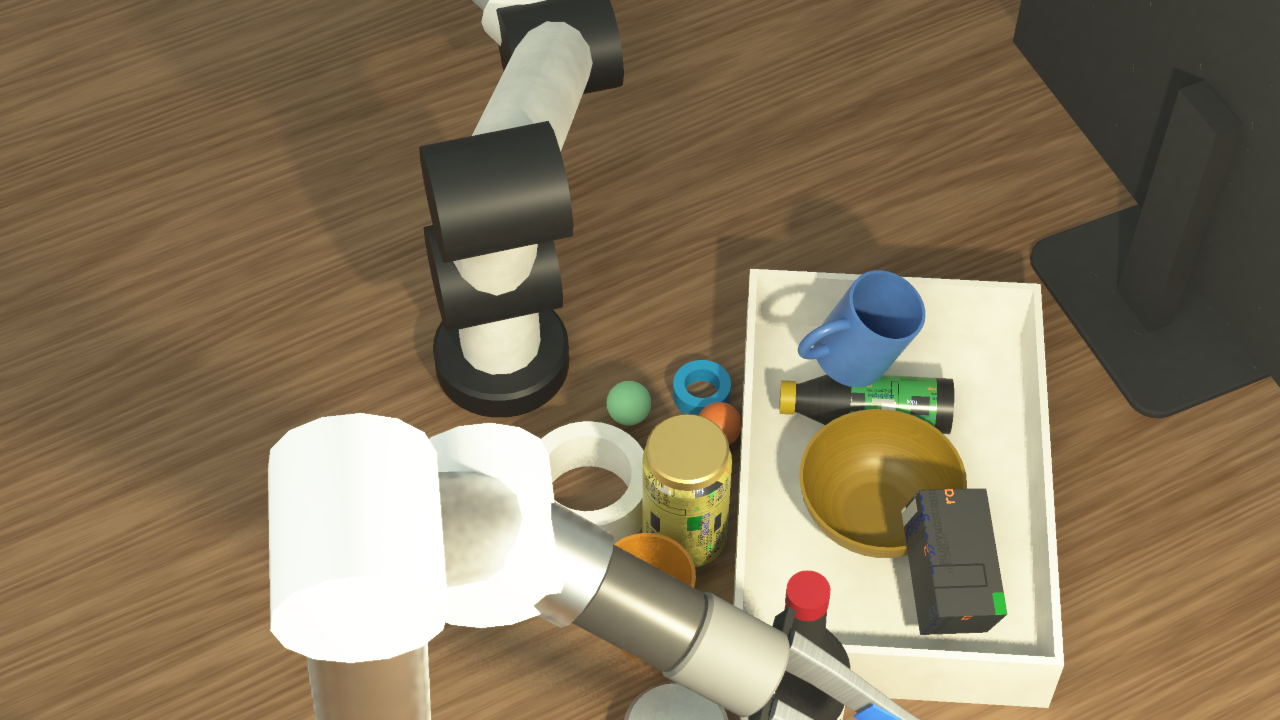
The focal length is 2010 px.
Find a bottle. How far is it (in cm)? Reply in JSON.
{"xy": [882, 394], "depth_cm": 175.7}
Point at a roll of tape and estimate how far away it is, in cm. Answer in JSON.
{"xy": [700, 374], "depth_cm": 182.0}
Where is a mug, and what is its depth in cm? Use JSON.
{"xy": [854, 342], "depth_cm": 170.2}
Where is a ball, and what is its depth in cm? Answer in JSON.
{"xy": [628, 403], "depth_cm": 177.0}
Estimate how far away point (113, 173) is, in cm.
197.5
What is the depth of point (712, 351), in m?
1.848
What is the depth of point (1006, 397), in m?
1.813
